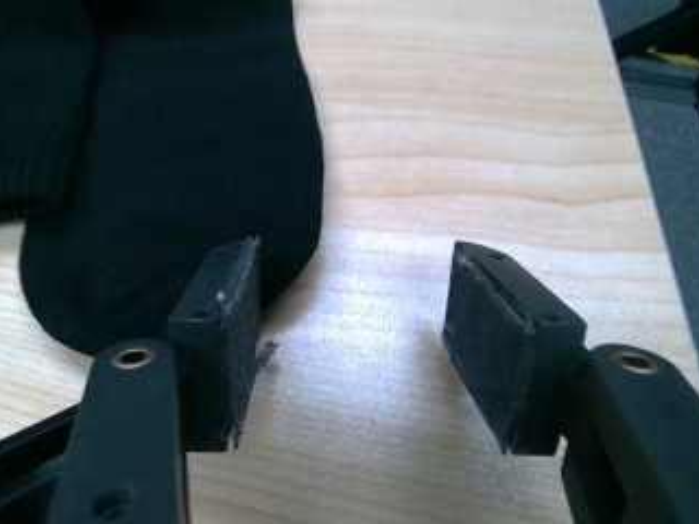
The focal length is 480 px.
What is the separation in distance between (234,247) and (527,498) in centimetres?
7.6

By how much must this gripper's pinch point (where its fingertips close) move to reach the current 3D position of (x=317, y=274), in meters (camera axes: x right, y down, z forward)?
(-0.009, -0.003, 0.008)

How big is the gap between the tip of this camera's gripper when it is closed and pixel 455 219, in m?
0.038

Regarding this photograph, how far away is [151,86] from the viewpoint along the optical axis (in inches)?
6.02

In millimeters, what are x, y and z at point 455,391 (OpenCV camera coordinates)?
(23, 29, 106)

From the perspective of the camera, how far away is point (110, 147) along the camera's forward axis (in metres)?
0.139

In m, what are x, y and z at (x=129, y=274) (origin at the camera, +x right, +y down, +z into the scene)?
(-0.050, 0.003, 0.106)

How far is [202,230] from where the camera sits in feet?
0.405

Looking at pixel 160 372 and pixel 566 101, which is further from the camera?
pixel 566 101

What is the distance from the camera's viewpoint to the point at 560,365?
0.230ft

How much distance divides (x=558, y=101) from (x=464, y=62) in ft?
0.111

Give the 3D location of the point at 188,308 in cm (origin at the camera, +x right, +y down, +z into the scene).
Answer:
(-2.4, 0.7, 7.0)

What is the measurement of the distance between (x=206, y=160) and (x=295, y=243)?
0.132 feet

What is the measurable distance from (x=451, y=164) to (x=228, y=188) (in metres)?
0.065

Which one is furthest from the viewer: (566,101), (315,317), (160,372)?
(566,101)

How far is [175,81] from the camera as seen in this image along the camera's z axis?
15.4cm

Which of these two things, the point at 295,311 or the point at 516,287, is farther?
the point at 295,311

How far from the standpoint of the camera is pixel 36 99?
0.465 ft

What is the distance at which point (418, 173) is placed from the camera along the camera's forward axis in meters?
0.139

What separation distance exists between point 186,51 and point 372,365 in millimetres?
128

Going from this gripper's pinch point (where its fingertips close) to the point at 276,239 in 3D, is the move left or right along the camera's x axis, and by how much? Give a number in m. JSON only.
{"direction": "left", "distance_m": 0.020}

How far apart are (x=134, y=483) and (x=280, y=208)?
0.091 m

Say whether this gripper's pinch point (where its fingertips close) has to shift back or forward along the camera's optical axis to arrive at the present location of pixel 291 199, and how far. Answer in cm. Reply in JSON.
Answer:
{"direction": "forward", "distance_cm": 1.8}

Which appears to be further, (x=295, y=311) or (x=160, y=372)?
(x=295, y=311)

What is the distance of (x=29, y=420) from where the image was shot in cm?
9.8

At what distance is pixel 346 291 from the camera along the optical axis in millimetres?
118

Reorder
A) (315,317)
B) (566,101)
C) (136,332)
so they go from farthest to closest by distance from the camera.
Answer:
(566,101) → (315,317) → (136,332)
